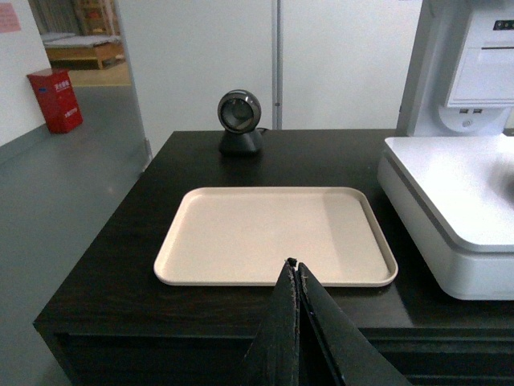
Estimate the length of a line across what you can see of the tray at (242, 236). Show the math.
Real span ≈ 30.4 cm
Edge pixels: (166, 236), (383, 236)
Span in the image = 383 - 166 = 217 px
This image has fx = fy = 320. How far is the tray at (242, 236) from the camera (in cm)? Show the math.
Distance from the camera = focal length · real span / span in the image = 320 · 30.4 / 217 = 44.8 cm
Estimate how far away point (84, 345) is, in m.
0.372
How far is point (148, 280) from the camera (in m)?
0.404
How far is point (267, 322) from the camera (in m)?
0.073
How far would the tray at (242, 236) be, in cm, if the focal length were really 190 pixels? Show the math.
Distance from the camera = focal length · real span / span in the image = 190 · 30.4 / 217 = 26.6 cm
